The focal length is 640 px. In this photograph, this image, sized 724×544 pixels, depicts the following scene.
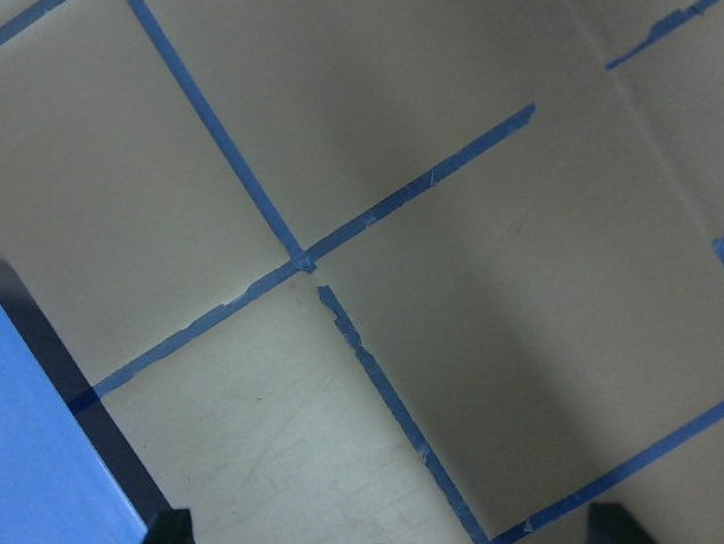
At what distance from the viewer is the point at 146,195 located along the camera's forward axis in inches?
17.08

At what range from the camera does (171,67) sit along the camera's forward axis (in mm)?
429

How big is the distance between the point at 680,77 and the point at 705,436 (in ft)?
0.783

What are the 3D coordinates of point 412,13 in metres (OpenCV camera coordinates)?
(0.033, -0.169, 0.428)

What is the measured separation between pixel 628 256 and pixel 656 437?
124 mm

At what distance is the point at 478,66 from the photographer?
0.430 m

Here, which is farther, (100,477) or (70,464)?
(70,464)

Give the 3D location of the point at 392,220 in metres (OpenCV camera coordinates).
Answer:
(0.020, -0.034, 0.435)

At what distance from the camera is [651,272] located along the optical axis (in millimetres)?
436

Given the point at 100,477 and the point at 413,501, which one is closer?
the point at 100,477

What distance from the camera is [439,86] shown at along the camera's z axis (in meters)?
0.430

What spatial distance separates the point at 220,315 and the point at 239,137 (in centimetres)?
12.1

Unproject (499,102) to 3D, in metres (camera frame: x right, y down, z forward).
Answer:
(0.090, -0.111, 0.431)

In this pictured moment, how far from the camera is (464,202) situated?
43.4 centimetres

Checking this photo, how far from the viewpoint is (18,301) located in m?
0.437

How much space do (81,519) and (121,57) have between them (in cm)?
32.1

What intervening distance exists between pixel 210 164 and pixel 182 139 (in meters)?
0.025

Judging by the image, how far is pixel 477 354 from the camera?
17.28 inches

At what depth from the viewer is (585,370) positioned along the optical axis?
1.441ft

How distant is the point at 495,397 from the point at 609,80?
222 millimetres
